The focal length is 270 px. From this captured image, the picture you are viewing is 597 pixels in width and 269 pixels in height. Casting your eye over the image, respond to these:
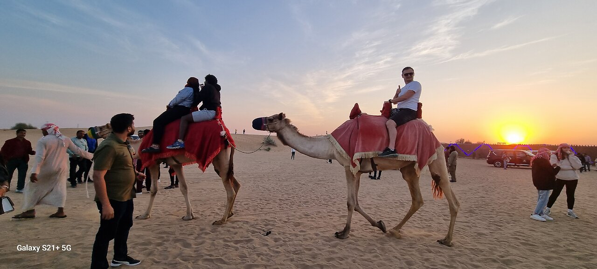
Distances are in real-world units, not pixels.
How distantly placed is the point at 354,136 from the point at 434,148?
150 cm

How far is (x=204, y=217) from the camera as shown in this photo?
6.33m

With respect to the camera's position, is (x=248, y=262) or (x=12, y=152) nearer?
(x=248, y=262)

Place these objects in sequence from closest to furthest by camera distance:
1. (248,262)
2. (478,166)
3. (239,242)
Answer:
(248,262) → (239,242) → (478,166)

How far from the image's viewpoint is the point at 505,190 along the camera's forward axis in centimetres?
1205

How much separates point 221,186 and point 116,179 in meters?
8.34

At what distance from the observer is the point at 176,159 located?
603 centimetres

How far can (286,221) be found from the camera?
6.14m

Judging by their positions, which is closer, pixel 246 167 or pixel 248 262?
pixel 248 262

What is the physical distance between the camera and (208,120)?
5.90 m

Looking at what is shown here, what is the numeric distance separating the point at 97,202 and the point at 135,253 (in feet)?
4.35

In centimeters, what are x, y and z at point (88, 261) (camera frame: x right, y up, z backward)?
(-296, -180, -376)

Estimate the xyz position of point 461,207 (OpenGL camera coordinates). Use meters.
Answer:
(5.14, -2.31, -8.39)

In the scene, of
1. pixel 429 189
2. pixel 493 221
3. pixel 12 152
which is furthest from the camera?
pixel 429 189

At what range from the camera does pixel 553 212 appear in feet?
25.9

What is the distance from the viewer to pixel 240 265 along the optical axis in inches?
150

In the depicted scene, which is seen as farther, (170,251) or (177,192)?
(177,192)

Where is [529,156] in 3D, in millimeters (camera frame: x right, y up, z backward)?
(21853, -2073, -25156)

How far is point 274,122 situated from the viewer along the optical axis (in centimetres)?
519

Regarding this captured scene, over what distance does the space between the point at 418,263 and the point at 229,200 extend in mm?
3829

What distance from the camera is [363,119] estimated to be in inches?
199

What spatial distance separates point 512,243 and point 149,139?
775 cm

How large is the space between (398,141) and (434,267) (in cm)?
207
